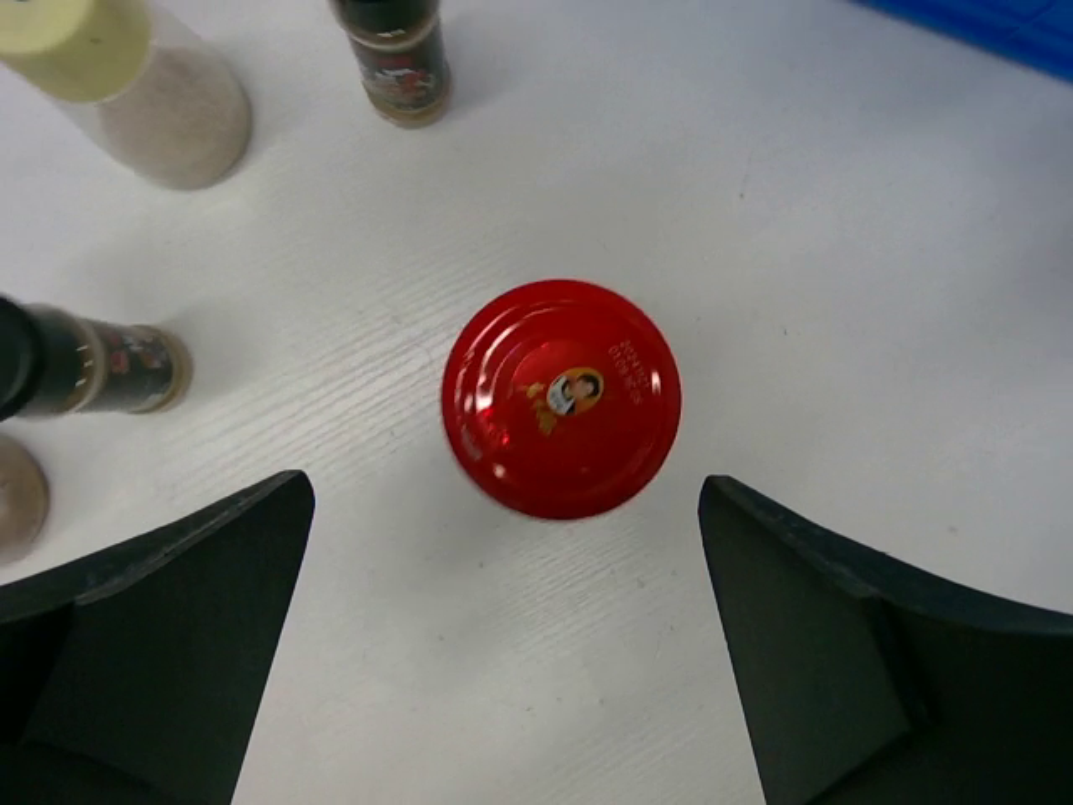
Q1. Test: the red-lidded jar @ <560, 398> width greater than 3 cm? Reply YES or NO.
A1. YES

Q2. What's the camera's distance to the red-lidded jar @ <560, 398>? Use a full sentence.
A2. The estimated depth of the red-lidded jar @ <560, 398> from the camera is 17.2 cm.

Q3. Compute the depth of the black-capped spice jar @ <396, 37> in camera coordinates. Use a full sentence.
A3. From the lens, the black-capped spice jar @ <396, 37> is about 22.6 cm away.

